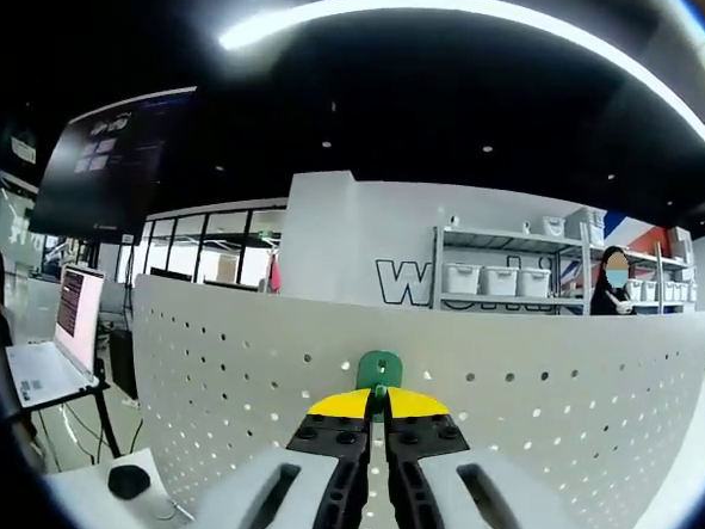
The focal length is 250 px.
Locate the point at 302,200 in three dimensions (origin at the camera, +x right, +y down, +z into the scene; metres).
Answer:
(-0.607, -0.771, 2.919)

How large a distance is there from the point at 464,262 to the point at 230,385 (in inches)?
98.26

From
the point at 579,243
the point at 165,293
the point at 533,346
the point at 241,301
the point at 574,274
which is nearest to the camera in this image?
the point at 533,346

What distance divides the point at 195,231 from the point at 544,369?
505.1cm

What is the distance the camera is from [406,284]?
250.0 centimetres

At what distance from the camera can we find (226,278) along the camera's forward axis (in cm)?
363.9

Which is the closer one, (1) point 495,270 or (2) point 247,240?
(1) point 495,270

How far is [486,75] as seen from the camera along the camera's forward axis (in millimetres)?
1489

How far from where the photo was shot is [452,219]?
6.819 feet

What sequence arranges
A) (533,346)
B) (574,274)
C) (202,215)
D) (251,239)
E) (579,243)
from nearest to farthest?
(533,346), (579,243), (574,274), (251,239), (202,215)

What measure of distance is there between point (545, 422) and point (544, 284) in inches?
87.24

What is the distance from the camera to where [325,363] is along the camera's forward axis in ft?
0.490

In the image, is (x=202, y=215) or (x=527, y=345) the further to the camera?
(x=202, y=215)

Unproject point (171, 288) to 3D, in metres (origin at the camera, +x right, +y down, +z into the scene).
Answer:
(-0.183, 0.022, 0.204)

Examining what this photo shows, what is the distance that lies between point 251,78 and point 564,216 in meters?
3.766

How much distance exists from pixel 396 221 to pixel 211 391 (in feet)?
8.599

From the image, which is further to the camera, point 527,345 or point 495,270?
point 495,270

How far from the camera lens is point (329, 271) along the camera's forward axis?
8.649 feet

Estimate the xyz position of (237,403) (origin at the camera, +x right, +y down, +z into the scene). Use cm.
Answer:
(-9.3, 10.8, 16.3)

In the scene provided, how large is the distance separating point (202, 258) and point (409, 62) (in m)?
4.158

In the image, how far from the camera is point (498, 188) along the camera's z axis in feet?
8.296

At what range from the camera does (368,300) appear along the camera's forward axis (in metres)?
2.547

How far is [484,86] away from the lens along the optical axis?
5.237 ft
